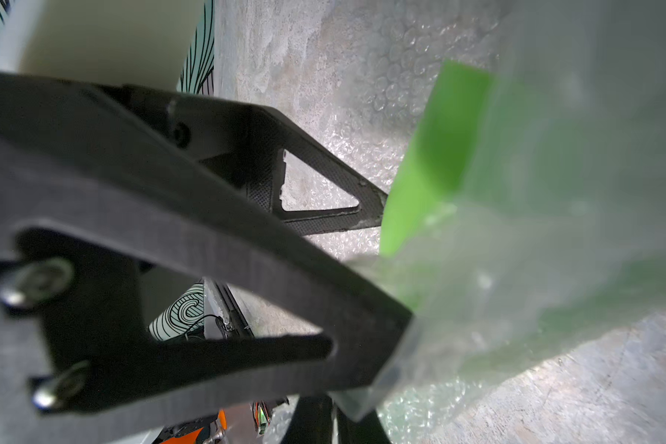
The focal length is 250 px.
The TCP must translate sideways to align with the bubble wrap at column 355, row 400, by 0.3 inches right.
